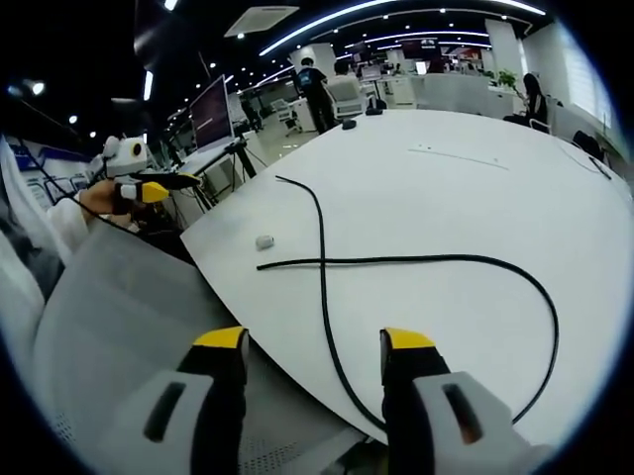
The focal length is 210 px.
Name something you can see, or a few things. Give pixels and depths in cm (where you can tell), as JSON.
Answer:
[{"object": "gland", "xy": [263, 241], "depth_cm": 37.6}, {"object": "cable", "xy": [323, 261]}]

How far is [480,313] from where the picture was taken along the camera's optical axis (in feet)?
0.560

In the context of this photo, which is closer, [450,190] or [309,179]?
[450,190]

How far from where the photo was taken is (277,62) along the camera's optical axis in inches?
170.69

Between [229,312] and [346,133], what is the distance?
0.784 m

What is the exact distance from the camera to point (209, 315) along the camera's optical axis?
28.9 centimetres

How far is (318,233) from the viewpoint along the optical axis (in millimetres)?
362

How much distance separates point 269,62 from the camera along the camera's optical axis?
424.3 cm

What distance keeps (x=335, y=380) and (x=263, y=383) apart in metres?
0.084

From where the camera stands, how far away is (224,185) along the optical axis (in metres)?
2.624

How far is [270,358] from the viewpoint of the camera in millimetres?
219

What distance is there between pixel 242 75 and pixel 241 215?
6043 millimetres

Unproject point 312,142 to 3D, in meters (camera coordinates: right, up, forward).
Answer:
(-0.020, 0.406, 0.813)

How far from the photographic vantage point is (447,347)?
163 mm

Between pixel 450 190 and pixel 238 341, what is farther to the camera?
pixel 450 190

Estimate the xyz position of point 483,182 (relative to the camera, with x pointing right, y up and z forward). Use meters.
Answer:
(0.346, 0.116, 0.320)

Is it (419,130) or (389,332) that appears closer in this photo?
(389,332)

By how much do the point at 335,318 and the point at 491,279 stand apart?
0.684 feet
